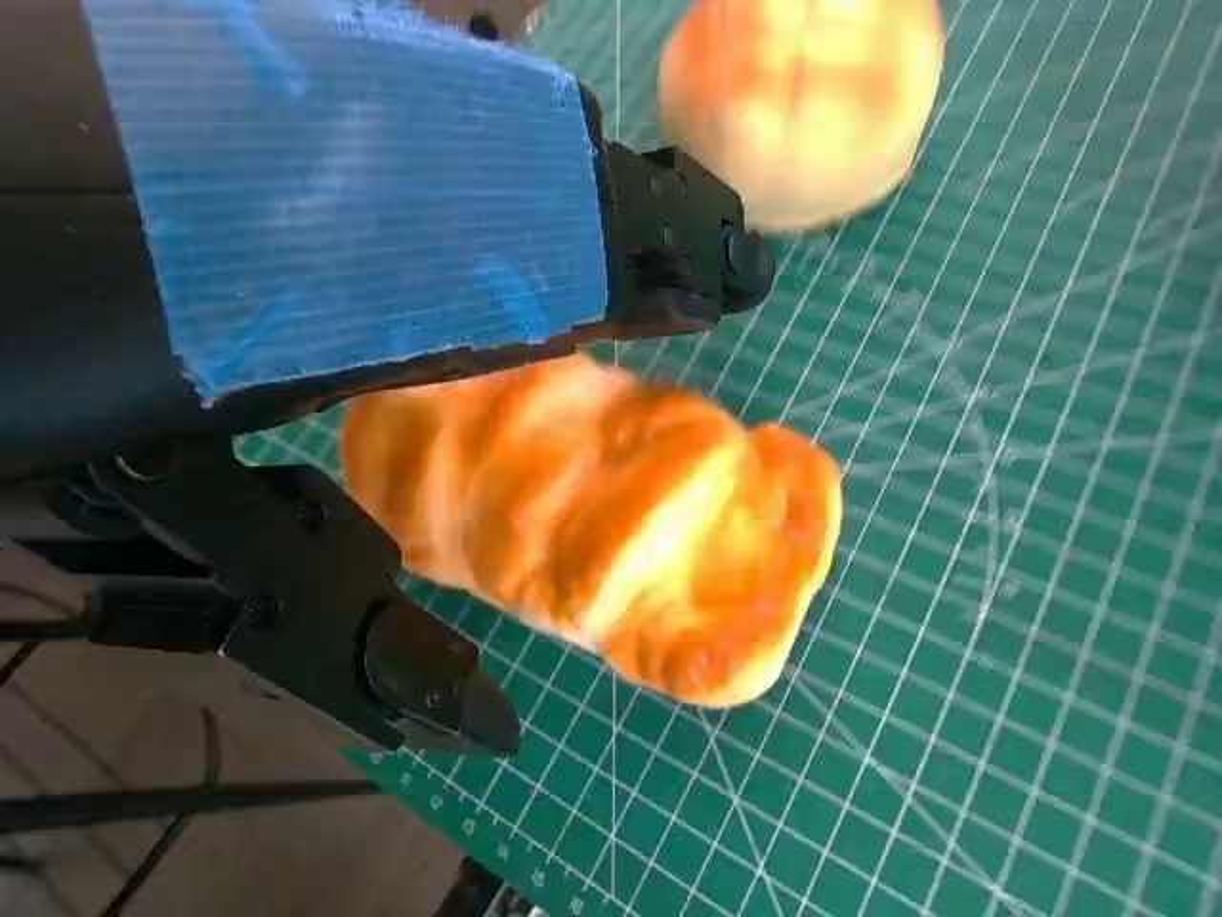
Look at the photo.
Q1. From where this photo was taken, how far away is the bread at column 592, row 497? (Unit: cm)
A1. Roughly 14.5 cm

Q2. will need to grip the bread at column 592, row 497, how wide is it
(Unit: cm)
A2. Roughly 5.7 cm

